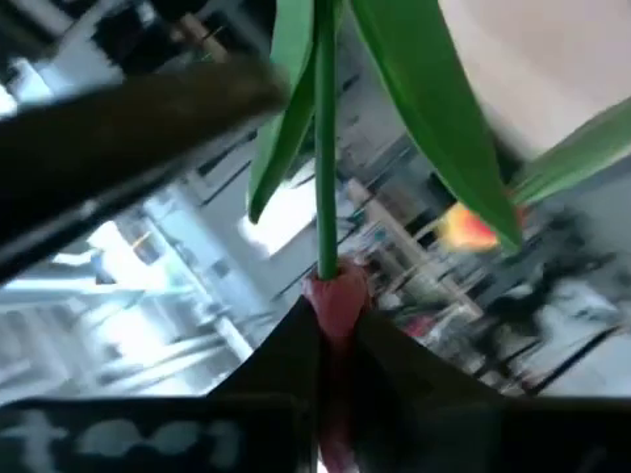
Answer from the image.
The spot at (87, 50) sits 437.1 centimetres from the camera.
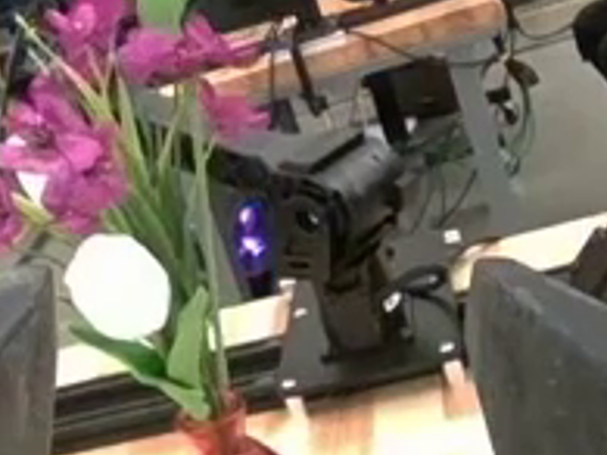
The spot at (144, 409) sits 73.4 centimetres from the camera.
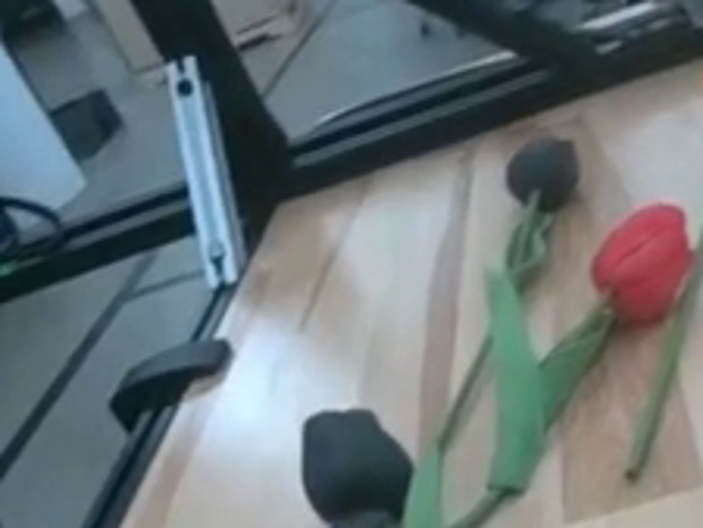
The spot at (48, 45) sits 561.7 centimetres from the camera.
